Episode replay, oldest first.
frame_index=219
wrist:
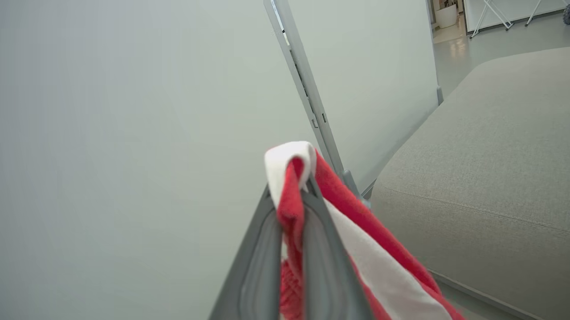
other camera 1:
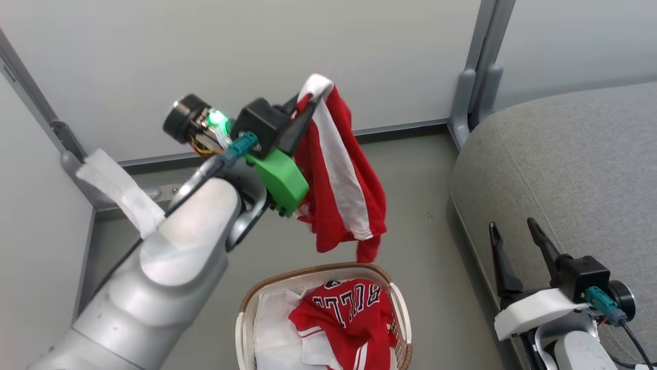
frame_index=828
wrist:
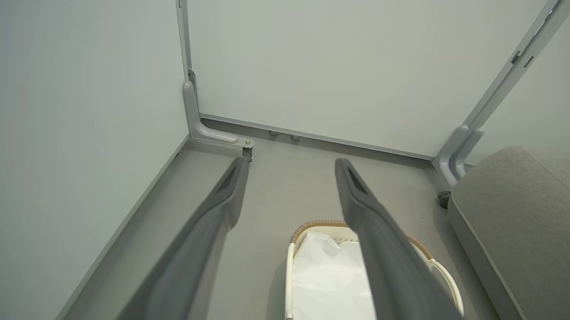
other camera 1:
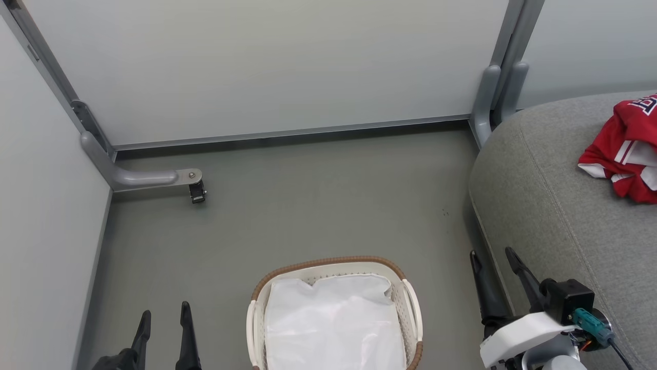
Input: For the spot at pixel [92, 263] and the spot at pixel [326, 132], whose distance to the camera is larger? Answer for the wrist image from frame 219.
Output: spot at pixel [326, 132]
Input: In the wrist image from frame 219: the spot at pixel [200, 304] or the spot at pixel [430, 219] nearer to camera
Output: spot at pixel [430, 219]
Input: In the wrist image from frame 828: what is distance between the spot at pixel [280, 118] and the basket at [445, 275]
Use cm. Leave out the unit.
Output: 61.6
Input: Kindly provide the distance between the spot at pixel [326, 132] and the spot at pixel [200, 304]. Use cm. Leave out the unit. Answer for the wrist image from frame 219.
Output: 67.6
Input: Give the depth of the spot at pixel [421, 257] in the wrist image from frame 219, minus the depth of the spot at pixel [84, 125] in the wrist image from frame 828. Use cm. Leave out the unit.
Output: 22.8
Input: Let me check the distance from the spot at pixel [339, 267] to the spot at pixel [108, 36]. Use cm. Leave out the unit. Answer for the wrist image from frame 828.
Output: 60.2
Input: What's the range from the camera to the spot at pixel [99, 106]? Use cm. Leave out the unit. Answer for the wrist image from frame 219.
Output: 42.7
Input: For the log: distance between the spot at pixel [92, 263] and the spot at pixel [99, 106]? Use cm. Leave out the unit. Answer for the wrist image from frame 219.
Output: 33.8
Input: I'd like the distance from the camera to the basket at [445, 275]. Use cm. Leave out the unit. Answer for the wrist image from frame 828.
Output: 38.7
